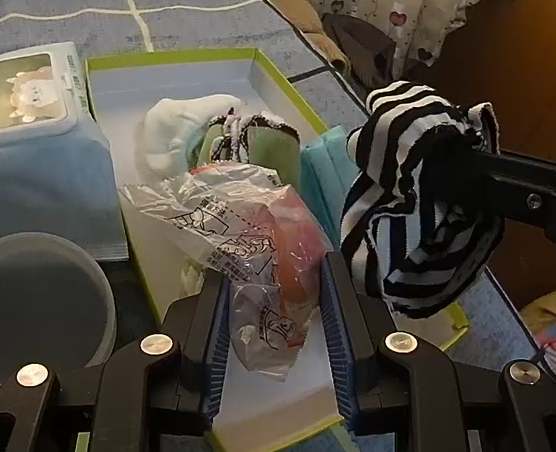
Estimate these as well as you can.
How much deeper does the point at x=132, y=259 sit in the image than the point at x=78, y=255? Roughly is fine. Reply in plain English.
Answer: Roughly 0.04 m farther from the camera.
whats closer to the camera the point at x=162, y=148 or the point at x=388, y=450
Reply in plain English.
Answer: That's the point at x=388, y=450.
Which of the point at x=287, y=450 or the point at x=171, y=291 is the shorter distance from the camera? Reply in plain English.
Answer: The point at x=287, y=450, by the look of it.
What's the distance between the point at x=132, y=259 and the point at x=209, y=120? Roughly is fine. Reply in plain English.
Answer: They're about 0.09 m apart.
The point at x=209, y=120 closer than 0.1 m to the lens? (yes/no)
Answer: no
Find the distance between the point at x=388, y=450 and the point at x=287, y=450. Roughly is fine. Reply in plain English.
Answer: About 0.05 m, straight-line.
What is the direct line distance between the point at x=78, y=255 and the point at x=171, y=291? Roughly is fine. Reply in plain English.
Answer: 0.07 m or so.
